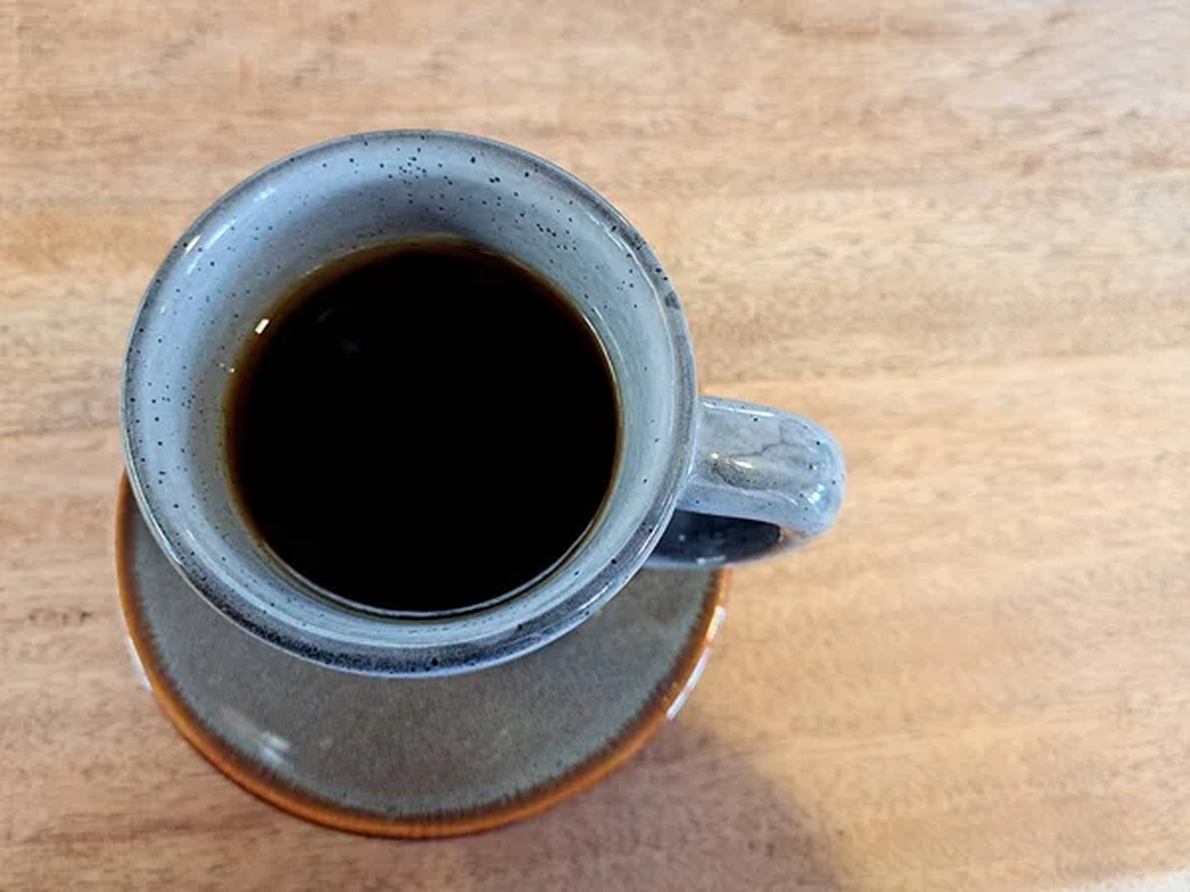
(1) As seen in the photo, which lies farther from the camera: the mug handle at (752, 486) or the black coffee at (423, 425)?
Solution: From the camera's viewpoint, the farther of the mug handle at (752, 486) and the black coffee at (423, 425) is the black coffee.
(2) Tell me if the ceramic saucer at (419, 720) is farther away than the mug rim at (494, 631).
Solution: Yes.
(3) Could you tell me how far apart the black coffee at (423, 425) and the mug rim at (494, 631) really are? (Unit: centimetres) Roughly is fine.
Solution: The distance separating the black coffee at (423, 425) and the mug rim at (494, 631) is roughly 8 cm.
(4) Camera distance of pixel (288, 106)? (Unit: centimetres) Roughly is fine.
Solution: Looking through the camera, pixel (288, 106) is about 36 cm away.
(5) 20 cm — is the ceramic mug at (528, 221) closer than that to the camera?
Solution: No.
